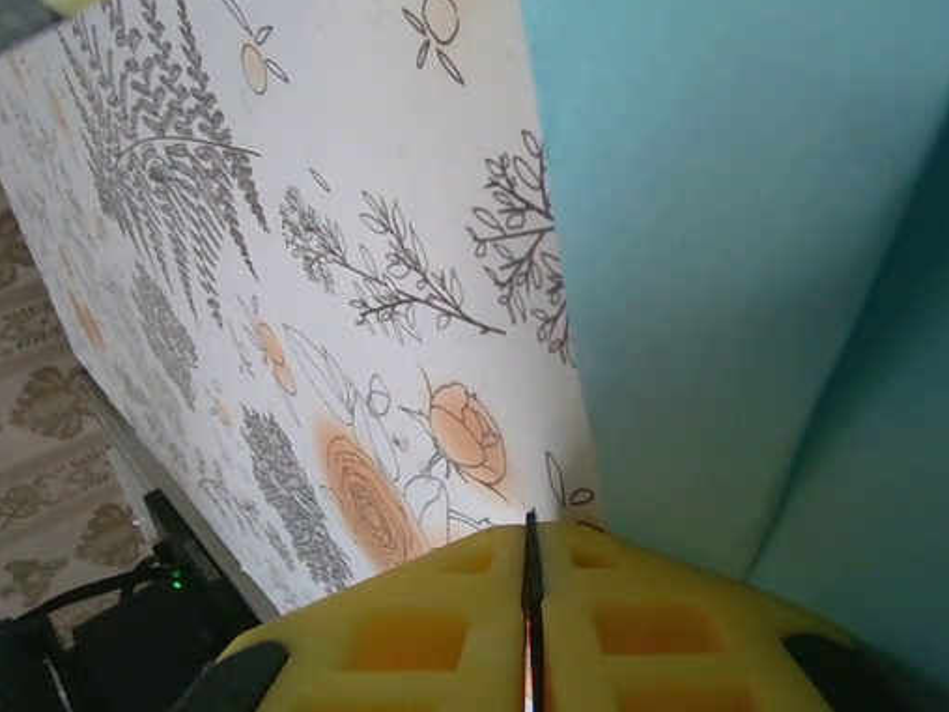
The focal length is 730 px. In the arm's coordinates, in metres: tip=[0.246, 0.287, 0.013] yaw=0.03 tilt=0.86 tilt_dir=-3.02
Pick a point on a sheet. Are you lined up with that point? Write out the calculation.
Sheet: pixel (764, 111)
Where the gripper would land if lowered vertically: (561, 537)
Gap right in the image ≈ 0.021 m
Gap up in the image ≈ 0.061 m
Image right, in the arm's axes = (cos(yaw), sin(yaw)) = (cos(0.03), sin(0.03)) = (1.000, 0.030)
Image up, in the arm's axes = (-sin(yaw), cos(yaw)) = (-0.030, 1.000)
Move = gap right × image right + gap up × image up = 0.021 × (1.000, 0.030) + 0.061 × (-0.030, 1.000) = (0.019, 0.062) m
New position = tip + move = (0.246, 0.287) + (0.019, 0.062) = (0.265, 0.349) m
Distance to move = √(0.019² + 0.062²) = 0.065 m
Lined up (within 0.02 m)? 0.065 ≥ 0.02, so no
